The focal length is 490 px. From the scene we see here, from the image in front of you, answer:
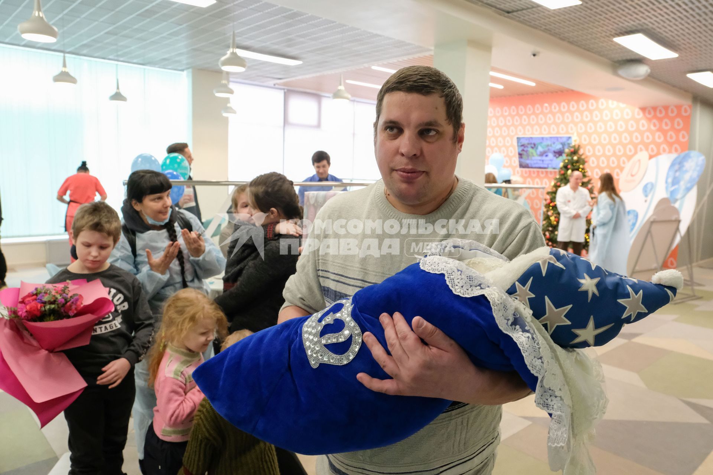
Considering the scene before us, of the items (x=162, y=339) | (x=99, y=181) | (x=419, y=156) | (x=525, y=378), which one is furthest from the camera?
(x=99, y=181)

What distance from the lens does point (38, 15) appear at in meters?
4.14

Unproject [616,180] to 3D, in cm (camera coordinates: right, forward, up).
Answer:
(512, 973, 113)

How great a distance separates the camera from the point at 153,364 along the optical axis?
2.01 meters

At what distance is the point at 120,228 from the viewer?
218 cm

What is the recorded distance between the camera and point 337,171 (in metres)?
13.8

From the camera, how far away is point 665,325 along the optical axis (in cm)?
553

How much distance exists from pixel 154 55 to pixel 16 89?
2.20 metres

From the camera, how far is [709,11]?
4500 millimetres

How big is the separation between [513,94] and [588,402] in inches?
439

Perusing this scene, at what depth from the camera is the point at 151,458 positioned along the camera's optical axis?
1.91 metres

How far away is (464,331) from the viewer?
791mm

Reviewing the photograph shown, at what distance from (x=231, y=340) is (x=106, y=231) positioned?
0.74 meters

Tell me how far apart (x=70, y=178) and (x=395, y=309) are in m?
7.46

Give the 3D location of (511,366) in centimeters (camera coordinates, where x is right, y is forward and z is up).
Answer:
(26, 83, -22)

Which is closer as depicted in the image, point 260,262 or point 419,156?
point 419,156

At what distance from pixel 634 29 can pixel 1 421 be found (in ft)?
21.2

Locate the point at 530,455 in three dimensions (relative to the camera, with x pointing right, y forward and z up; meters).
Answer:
(1.00, 2.82, -1.24)

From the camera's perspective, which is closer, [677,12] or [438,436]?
[438,436]

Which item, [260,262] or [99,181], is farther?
[99,181]

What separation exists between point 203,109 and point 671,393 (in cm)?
835

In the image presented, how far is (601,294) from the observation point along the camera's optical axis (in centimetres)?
80

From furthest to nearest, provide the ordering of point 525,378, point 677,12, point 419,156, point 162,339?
point 677,12 > point 162,339 > point 419,156 > point 525,378
